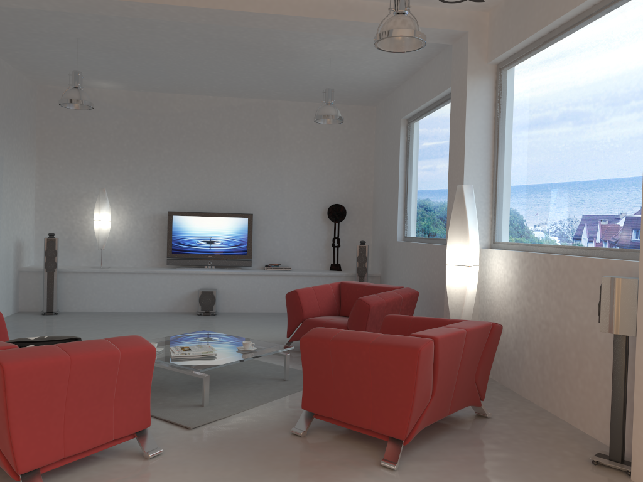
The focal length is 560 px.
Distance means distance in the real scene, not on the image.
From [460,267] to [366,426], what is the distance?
206 centimetres

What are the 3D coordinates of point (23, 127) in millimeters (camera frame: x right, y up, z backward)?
(-4421, 1691, -8263)

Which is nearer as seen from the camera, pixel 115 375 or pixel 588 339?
pixel 115 375

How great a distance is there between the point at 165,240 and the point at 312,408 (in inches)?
242

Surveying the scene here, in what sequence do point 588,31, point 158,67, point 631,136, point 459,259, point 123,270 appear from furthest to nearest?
point 123,270 → point 158,67 → point 459,259 → point 588,31 → point 631,136

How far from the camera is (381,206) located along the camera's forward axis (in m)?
9.13

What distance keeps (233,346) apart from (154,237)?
15.7 ft

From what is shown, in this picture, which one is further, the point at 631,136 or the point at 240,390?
the point at 240,390

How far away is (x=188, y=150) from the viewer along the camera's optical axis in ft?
30.1

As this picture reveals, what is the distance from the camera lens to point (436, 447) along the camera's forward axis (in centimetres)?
347

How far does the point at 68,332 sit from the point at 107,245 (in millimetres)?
2469

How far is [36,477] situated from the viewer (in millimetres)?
2697

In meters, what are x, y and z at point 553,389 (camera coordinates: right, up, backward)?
(1.75, -1.12, -4.19)

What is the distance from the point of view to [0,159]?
7.48 m

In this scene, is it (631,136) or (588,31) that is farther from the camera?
(588,31)

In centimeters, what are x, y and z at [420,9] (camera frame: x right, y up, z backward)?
(94, 221, -531)

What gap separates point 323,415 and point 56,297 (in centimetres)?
595

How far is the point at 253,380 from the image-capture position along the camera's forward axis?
4867 millimetres

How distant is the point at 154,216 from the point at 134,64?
101 inches

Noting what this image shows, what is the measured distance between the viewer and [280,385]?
4.73m

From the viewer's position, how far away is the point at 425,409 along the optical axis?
10.9ft

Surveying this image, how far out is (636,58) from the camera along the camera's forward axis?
11.8ft

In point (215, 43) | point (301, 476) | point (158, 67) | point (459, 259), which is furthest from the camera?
point (158, 67)
